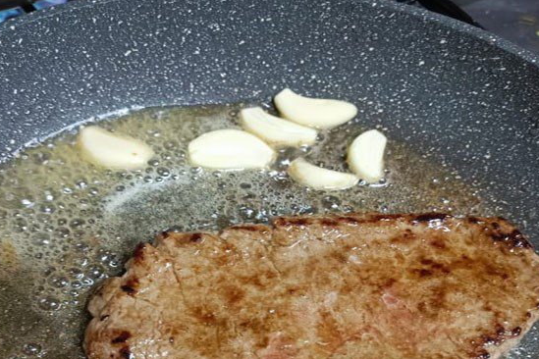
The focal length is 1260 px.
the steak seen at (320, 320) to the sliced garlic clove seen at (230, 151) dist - 3.6 inches
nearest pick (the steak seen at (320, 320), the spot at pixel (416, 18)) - the steak seen at (320, 320)
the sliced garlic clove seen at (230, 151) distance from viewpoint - 18.9 inches
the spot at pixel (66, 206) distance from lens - 18.4 inches
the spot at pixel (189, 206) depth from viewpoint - 18.6 inches
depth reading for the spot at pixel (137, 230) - 18.3 inches
